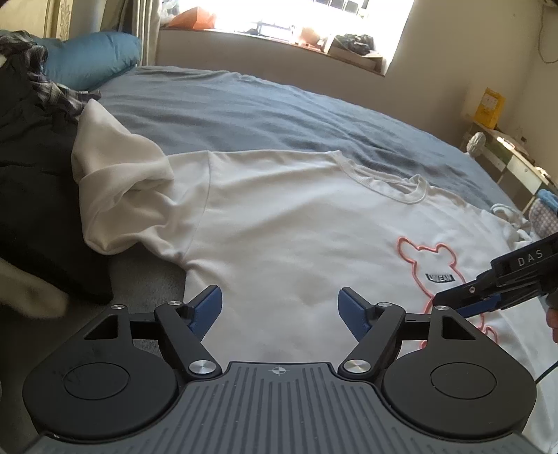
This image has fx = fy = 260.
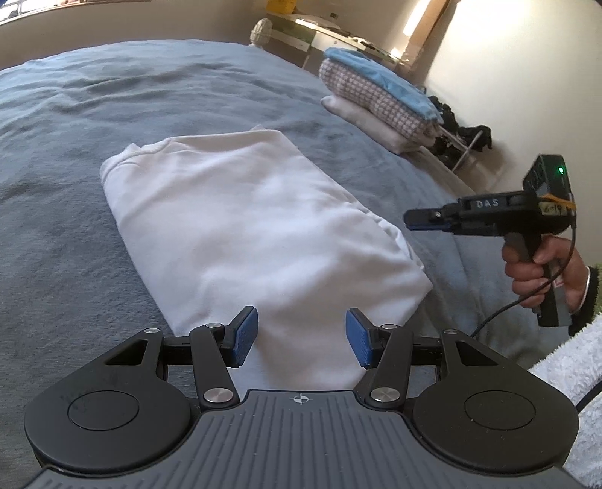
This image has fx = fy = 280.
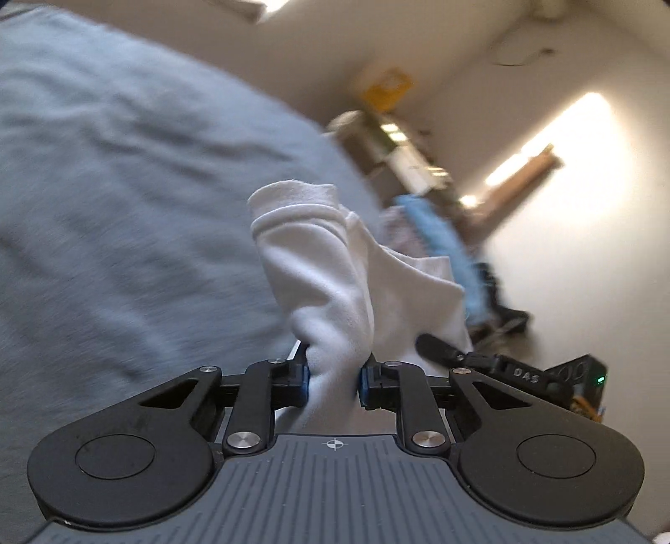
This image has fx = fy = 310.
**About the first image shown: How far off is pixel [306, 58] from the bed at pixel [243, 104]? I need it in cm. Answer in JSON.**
{"answer_cm": 109.7}

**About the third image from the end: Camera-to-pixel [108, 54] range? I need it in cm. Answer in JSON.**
{"answer_cm": 50.7}

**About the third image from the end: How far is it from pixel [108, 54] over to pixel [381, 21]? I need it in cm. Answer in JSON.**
{"answer_cm": 184.3}

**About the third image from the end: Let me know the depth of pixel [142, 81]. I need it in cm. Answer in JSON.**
{"answer_cm": 56.7}

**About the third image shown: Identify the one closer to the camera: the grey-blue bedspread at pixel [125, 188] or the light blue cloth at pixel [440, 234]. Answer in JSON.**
{"answer": "grey-blue bedspread"}

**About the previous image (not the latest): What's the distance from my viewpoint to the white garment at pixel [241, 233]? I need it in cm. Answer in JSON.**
{"answer_cm": 22.2}

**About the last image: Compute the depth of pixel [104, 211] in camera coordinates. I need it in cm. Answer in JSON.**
{"answer_cm": 25.6}

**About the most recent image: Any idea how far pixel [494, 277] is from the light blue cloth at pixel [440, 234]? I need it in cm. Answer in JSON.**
{"answer_cm": 106.8}

